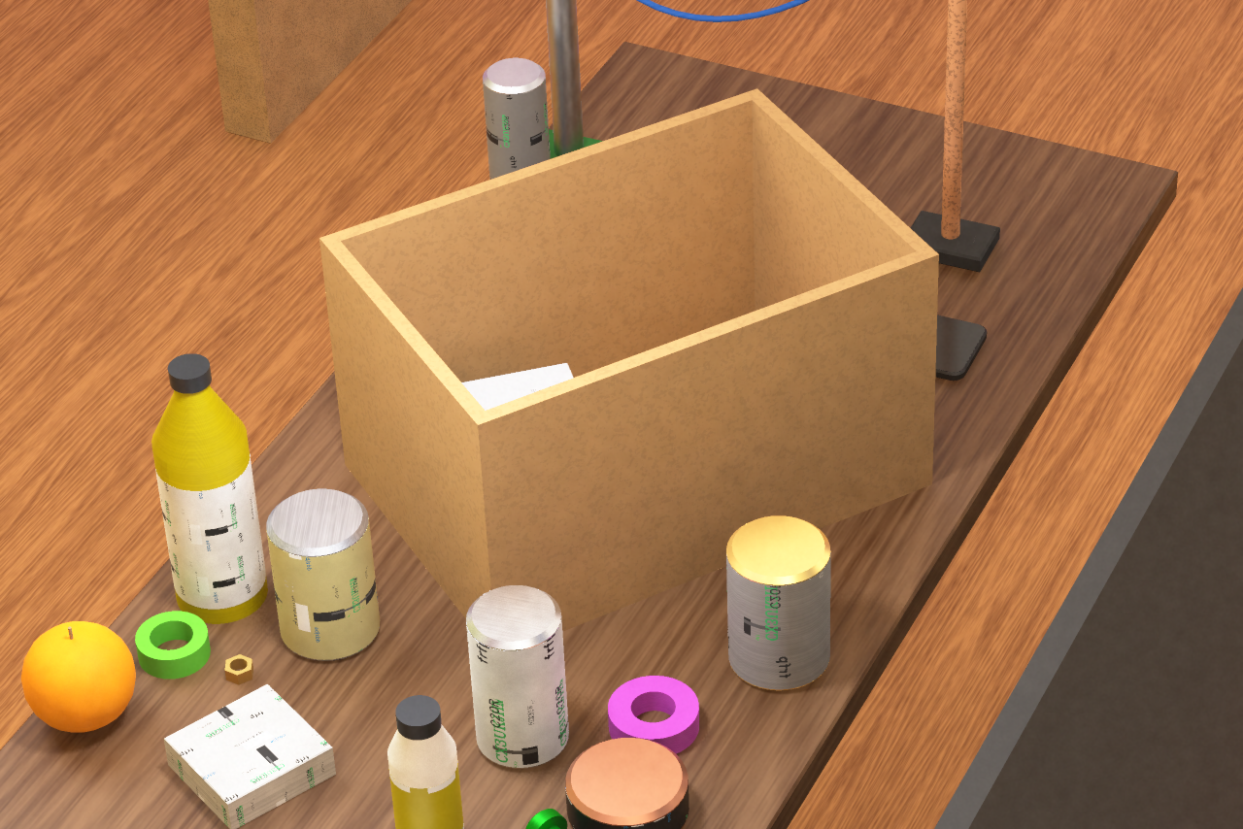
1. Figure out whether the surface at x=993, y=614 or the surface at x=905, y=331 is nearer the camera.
surface at x=905, y=331
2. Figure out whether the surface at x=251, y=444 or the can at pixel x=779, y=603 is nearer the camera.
can at pixel x=779, y=603
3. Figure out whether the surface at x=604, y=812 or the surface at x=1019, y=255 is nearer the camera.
surface at x=604, y=812
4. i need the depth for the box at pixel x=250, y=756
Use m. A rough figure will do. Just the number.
2.4
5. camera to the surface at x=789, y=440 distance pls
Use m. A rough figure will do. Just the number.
2.5
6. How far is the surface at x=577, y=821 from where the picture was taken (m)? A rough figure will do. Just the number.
2.3
